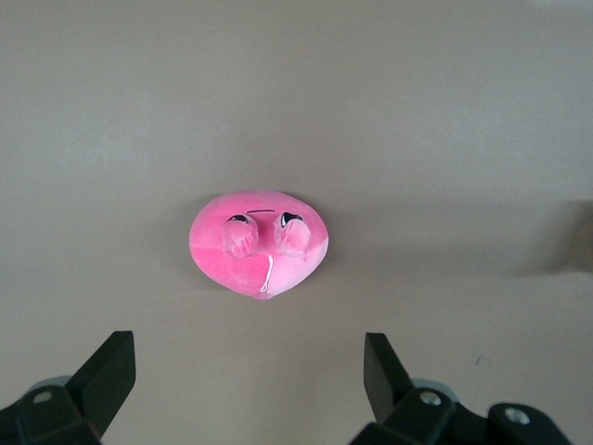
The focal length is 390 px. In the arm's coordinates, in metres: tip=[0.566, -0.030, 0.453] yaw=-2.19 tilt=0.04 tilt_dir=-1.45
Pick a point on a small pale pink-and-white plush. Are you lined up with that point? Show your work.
Small pale pink-and-white plush: pixel (258, 242)
Where the gripper would land: (257, 247)
Gap right in the image ~ 0.000 m
Gap up in the image ~ 0.006 m
Image right, in the arm's axes = (cos(yaw), sin(yaw)) = (cos(-2.19), sin(-2.19)) = (-0.580, -0.814)
Image up, in the arm's axes = (-sin(yaw), cos(yaw)) = (0.814, -0.580)
Move = gap right * image right + gap up * image up = 0.000 * (-0.580, -0.814) + 0.006 * (0.814, -0.580) = (0.005, -0.003) m
New position = tip + move = (0.566, -0.030) + (0.005, -0.003) = (0.571, -0.033) m
Distance to move = sqrt(0.005**2 + (-0.003)**2) = 0.006 m
Lined up (within 0.02 m)? 0.006 < 0.02, so yes
